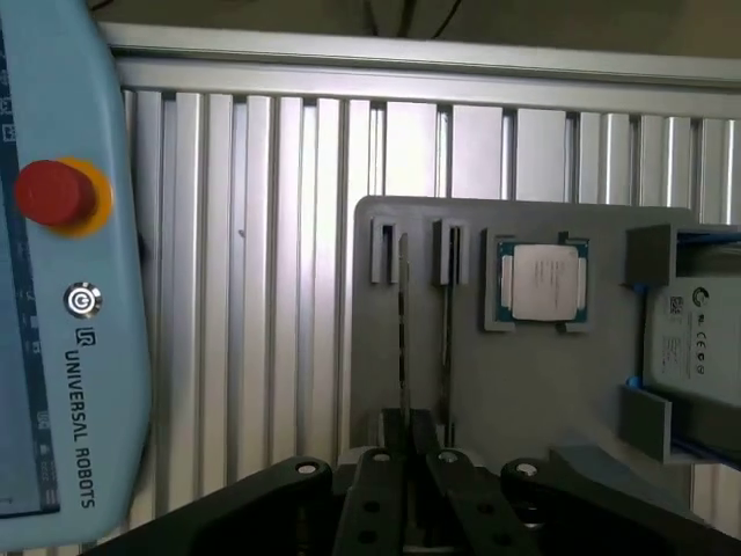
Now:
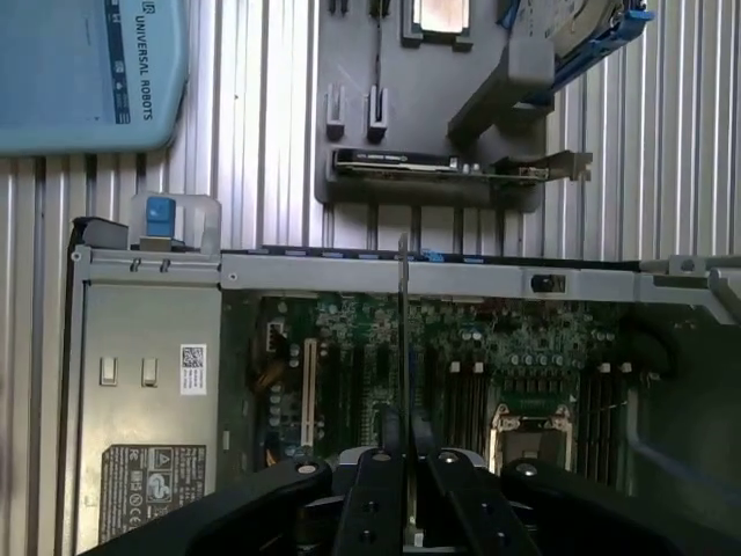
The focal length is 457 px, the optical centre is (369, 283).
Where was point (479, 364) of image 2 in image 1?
out of view
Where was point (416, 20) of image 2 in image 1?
[505, 302]
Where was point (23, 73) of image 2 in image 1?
out of view
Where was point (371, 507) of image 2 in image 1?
on the gripper
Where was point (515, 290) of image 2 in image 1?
out of view
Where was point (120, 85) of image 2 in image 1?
[46, 448]
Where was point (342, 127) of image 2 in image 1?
hidden
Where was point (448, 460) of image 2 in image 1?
on the gripper
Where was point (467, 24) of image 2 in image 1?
[582, 304]
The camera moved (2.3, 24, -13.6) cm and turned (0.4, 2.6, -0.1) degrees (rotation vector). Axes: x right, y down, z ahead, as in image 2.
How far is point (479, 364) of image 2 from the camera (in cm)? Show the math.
In image 1: out of view, so can't triangulate
Depth by eye ≈ 38.0 cm
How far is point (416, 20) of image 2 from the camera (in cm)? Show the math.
In image 1: (505, 302)
Lens distortion: small
With the camera's turn undone = (505, 302) rotated by (-0.4, -2.6, 0.1) degrees = (483, 305)
Disparity in y = 305 - 20 = 285 px
Pixels from centre = 305 - 283 = 22 px
Depth = (focal length * move down - pixels from centre * move ahead) / disparity = (457 * 24 - 22 * (-13.6)) / 285 = (10968 - (-299.2)) / 285 = 11267.2 / 285 = 39.5 cm
